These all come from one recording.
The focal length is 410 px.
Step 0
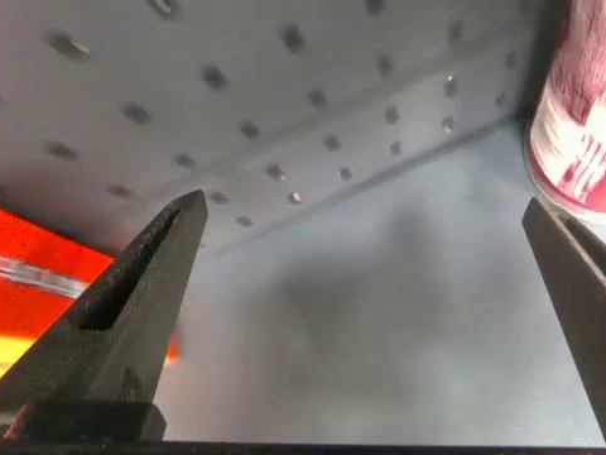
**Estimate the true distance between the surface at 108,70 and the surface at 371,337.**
5.0 inches

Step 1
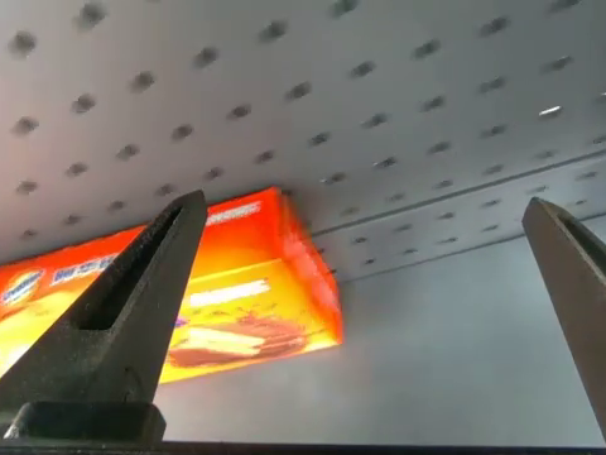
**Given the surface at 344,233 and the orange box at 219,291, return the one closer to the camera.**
The orange box at 219,291

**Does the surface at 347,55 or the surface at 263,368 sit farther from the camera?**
The surface at 263,368

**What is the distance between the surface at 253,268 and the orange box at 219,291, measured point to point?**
0.9 inches

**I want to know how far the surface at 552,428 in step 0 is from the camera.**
5.4 inches

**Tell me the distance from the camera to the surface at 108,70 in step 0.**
4.2 inches

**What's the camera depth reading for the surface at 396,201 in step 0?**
7.3 inches

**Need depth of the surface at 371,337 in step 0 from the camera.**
6.5 inches

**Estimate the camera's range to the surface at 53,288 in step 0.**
5.2 inches

